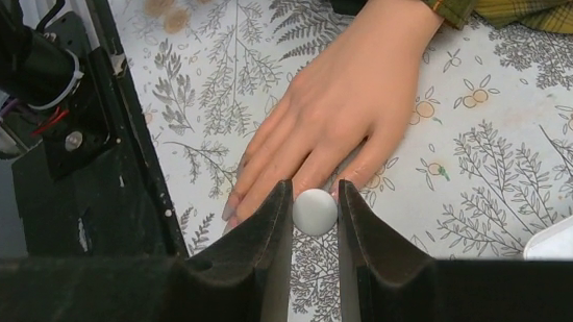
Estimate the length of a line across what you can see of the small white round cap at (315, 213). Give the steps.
Real span ≈ 1.5 cm
Endpoints: (315, 189), (315, 236)
Apparent span = 236 - 189 = 47 px
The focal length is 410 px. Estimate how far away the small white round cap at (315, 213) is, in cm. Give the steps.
Distance from the camera = focal length × real span / apparent span = 410 × 1.5 / 47 = 13.1 cm
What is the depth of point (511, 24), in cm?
28.2
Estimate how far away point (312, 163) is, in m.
0.26
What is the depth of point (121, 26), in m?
0.42
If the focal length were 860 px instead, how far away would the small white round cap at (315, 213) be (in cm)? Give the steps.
Distance from the camera = focal length × real span / apparent span = 860 × 1.5 / 47 = 27.4 cm
